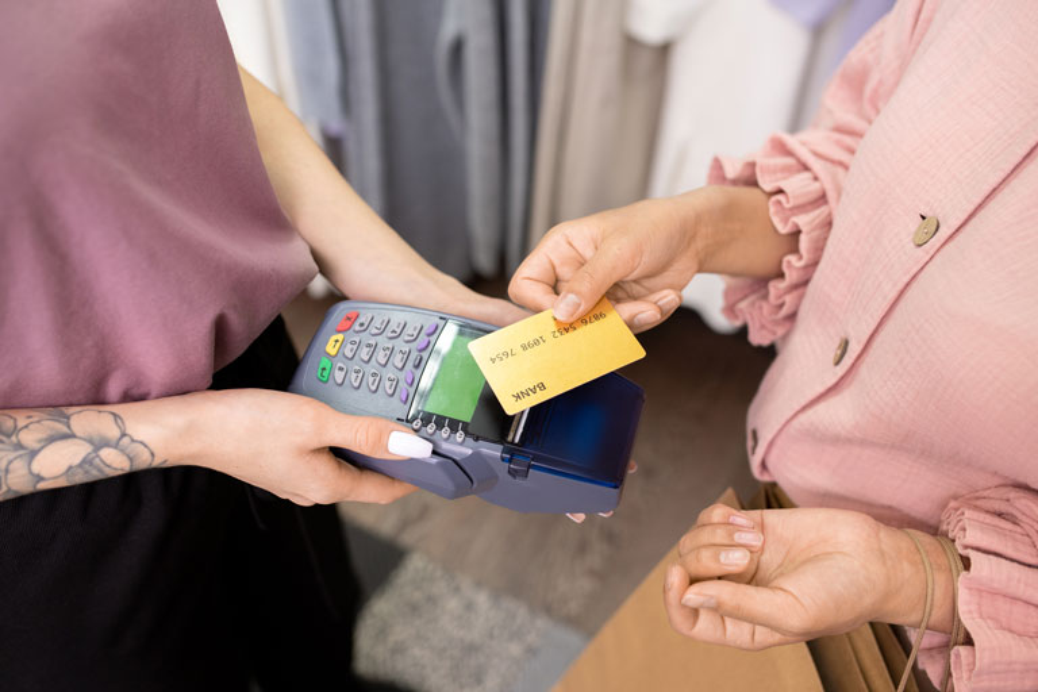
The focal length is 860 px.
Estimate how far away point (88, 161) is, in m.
0.39
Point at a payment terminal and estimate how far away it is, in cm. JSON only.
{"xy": [471, 414], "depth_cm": 47.8}
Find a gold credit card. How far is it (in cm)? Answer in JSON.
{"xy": [553, 354], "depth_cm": 46.0}
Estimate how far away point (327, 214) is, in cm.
55.7
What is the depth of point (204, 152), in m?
0.44
